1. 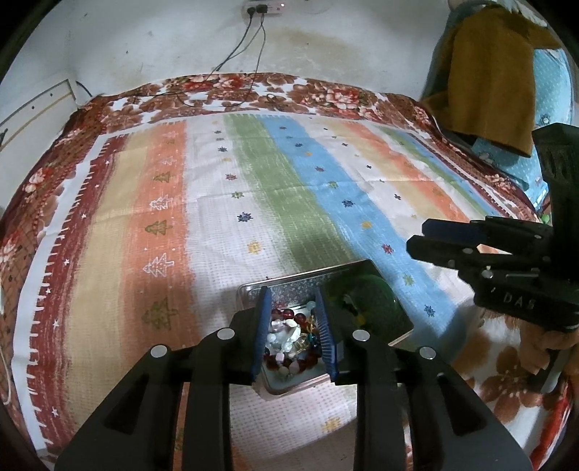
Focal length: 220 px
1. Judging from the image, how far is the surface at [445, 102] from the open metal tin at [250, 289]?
158.0 centimetres
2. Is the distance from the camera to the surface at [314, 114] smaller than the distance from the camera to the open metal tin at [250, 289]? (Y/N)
N
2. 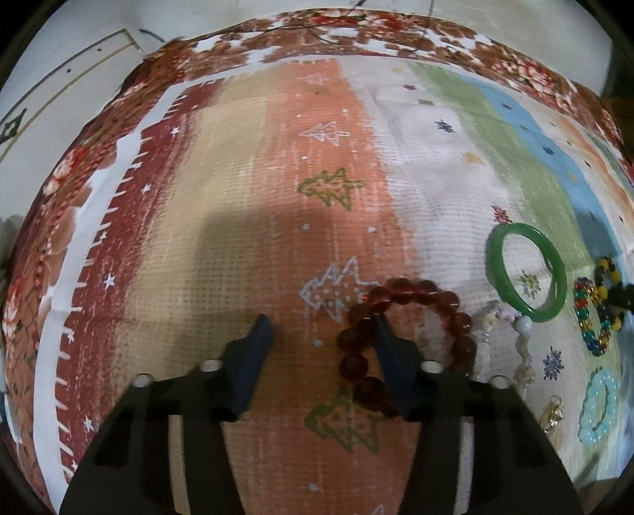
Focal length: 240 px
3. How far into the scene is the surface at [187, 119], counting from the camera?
22.8 centimetres
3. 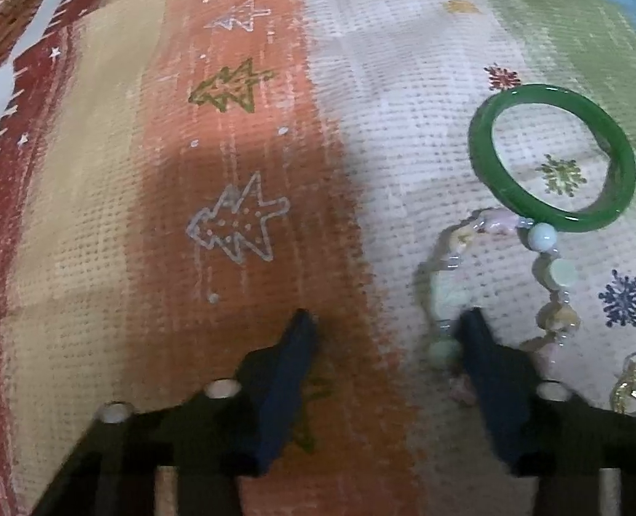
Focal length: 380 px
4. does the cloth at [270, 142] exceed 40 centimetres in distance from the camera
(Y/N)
N
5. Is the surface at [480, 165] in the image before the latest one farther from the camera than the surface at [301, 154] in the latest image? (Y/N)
Y
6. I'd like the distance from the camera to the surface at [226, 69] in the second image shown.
32.5 centimetres
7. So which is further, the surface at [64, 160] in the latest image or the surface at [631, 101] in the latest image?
the surface at [64, 160] in the latest image
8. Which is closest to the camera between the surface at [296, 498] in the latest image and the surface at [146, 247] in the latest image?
the surface at [296, 498] in the latest image
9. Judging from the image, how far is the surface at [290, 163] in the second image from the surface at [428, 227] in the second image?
10.7 centimetres
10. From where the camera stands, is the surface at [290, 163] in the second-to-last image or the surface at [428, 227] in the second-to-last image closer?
the surface at [428, 227] in the second-to-last image
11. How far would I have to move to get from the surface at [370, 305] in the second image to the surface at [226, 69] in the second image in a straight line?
47.8 centimetres
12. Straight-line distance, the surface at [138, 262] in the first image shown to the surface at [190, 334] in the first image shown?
12.4 centimetres
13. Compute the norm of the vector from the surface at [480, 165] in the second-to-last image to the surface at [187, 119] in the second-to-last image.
32.3 centimetres
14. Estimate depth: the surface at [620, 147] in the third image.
12.4 centimetres
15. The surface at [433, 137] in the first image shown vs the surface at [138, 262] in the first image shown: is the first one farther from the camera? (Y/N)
Y
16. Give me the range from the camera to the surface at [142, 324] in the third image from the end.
18.7 centimetres
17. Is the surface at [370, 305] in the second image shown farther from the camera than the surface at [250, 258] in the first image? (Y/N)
N
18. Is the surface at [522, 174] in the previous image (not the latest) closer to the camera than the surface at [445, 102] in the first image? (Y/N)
Y
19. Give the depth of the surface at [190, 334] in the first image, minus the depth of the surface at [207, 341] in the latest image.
7.1 centimetres
